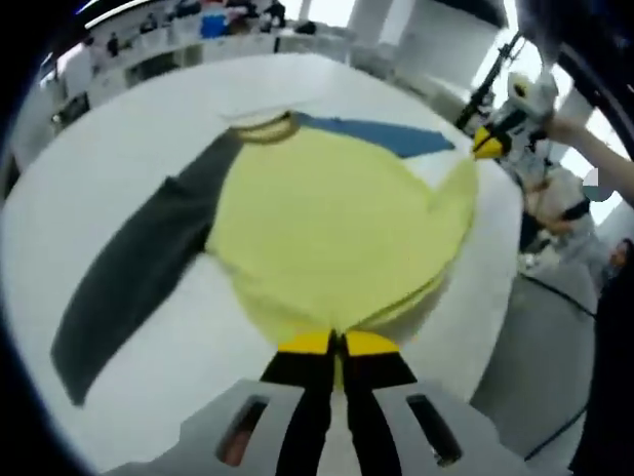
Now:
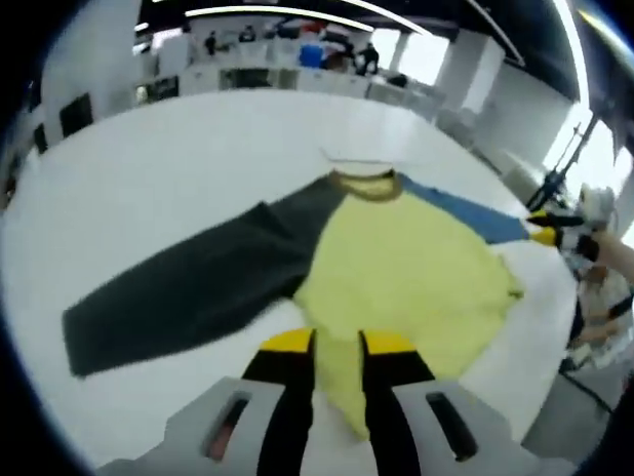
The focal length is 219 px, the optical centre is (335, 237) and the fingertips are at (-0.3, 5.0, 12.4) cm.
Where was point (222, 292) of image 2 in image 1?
[149, 268]
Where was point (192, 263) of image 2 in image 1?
[122, 256]
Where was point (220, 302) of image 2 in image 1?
[149, 277]
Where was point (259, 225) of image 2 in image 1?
[167, 198]
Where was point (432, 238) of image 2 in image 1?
[334, 163]
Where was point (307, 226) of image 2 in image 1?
[208, 183]
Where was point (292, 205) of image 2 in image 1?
[194, 169]
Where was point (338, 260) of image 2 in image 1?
[239, 204]
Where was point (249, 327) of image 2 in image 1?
[176, 291]
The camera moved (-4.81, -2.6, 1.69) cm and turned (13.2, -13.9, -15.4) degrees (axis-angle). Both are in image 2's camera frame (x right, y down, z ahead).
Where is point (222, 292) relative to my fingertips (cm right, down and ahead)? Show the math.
Same point in image 1: (149, 268)
Lens distortion: too large to triangulate
Depth: about 18.0 cm
Right of the camera: about -10.6 cm
Down from the camera: about 5.2 cm
Offset = (right, down, depth) - fingertips = (-10.6, 5.2, 18.0) - (-0.3, 5.0, 12.4) = (-10.3, 0.2, 5.6) cm
Would closing now pinch that exact spot? no
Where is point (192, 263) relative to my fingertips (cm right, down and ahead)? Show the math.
Same point in image 1: (122, 256)
Lens distortion: too large to triangulate
Depth: about 19.1 cm
Right of the camera: about -14.9 cm
Down from the camera: about 2.7 cm
Offset = (right, down, depth) - fingertips = (-14.9, 2.7, 19.1) - (-0.3, 5.0, 12.4) = (-14.6, -2.3, 6.7) cm
Would closing now pinch that exact spot? no
